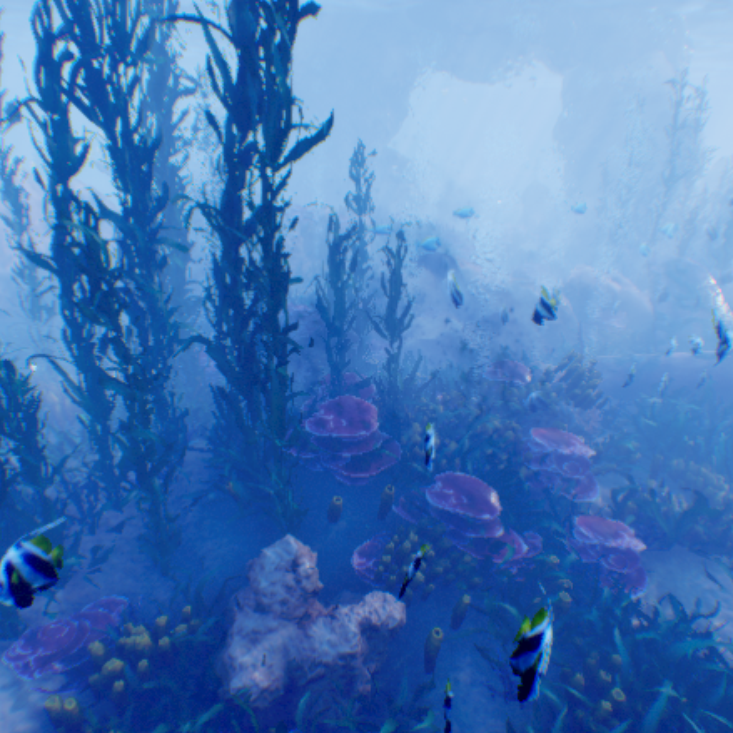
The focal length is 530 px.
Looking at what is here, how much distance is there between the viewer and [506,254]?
29.6 meters

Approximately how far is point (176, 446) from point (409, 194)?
3042 cm

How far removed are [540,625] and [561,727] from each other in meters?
4.42

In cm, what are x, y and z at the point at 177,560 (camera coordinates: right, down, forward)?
(-280, 288, 794)

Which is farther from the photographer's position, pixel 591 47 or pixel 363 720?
pixel 591 47

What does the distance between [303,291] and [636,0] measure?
76.4ft

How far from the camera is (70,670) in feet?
21.6

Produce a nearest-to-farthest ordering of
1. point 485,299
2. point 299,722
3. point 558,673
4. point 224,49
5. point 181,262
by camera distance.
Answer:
point 299,722, point 558,673, point 181,262, point 485,299, point 224,49

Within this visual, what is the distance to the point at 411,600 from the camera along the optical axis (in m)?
7.37

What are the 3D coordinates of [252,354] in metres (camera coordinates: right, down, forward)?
(-1.54, -0.16, 7.25)

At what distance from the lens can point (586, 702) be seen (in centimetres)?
592

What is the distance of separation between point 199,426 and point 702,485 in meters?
9.73

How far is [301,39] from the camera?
32.6m

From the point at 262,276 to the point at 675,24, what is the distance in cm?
3463

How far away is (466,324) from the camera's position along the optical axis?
1786cm

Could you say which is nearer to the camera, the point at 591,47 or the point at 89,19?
the point at 89,19

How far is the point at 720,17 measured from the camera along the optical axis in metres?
29.8

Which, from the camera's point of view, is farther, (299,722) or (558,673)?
(558,673)

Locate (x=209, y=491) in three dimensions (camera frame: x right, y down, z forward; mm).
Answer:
(-2559, 2043, 8720)

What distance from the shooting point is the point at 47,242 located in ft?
67.2

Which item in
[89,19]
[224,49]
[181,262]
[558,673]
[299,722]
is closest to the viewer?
[299,722]

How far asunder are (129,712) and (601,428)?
10494mm

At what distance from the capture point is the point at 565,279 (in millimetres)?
20111
